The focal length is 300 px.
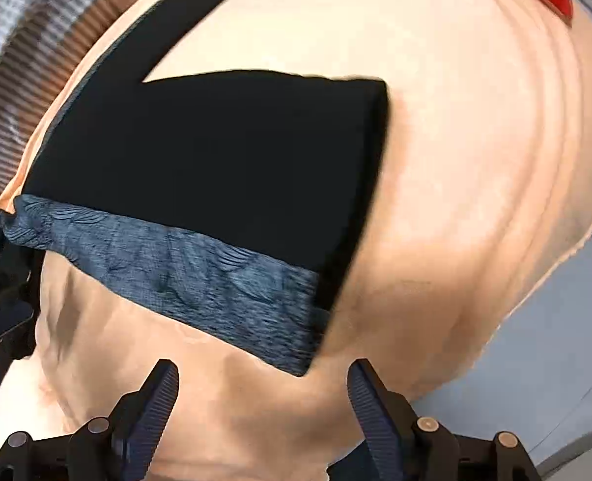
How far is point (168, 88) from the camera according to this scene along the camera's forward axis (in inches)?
8.15

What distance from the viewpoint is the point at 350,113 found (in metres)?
0.154

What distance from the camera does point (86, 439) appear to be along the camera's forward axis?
0.053 m

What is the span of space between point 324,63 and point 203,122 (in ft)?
0.283

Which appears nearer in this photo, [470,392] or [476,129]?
[476,129]

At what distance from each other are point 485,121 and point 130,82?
293 millimetres

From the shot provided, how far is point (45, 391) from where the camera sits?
0.708 ft

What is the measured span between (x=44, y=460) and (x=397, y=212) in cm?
17.1

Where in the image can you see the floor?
[564,370]

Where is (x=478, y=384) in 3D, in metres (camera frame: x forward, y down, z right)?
(0.596, 0.335, 0.471)

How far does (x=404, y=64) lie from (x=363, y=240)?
0.113 m

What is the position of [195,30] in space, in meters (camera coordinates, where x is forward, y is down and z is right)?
(0.225, -0.204, -0.086)

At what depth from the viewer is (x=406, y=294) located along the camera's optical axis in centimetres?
13.8

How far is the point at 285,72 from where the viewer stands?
0.176 meters

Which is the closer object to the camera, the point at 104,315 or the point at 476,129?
the point at 476,129

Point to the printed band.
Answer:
[190, 286]

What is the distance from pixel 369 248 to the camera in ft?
0.477

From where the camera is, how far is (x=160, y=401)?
82mm

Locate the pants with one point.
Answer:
[210, 168]

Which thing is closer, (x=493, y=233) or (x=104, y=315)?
(x=493, y=233)
